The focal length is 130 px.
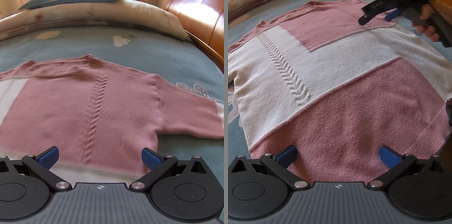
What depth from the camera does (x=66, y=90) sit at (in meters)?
0.242

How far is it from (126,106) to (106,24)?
675mm

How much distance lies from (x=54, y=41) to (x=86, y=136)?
0.455 meters

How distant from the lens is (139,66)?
1.073 feet

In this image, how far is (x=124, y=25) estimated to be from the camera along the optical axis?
2.159ft

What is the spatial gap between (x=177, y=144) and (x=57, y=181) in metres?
0.191

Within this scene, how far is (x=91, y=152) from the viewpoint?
16.7 cm

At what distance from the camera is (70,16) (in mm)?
559

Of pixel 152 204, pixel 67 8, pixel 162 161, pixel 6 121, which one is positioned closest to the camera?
pixel 152 204

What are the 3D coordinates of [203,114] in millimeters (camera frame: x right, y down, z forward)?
(203, 2, 232)

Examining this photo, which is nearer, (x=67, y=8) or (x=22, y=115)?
(x=22, y=115)

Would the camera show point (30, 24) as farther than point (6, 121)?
Yes

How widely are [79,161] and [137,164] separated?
7.8 centimetres

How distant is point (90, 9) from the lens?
1.787 ft

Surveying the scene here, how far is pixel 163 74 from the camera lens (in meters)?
0.319

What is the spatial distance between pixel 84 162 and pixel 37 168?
96mm

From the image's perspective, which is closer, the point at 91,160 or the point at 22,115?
the point at 91,160

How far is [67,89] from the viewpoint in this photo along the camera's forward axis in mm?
246

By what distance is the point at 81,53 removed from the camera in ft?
1.170

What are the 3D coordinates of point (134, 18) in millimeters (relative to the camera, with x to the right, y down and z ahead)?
(146, -550, 602)

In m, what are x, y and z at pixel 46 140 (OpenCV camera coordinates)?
(-0.097, 0.042, 0.171)

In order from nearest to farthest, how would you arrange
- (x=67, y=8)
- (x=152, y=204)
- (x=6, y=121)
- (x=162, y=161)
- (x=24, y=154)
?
1. (x=152, y=204)
2. (x=162, y=161)
3. (x=24, y=154)
4. (x=6, y=121)
5. (x=67, y=8)

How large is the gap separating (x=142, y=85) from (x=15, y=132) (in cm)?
26.1
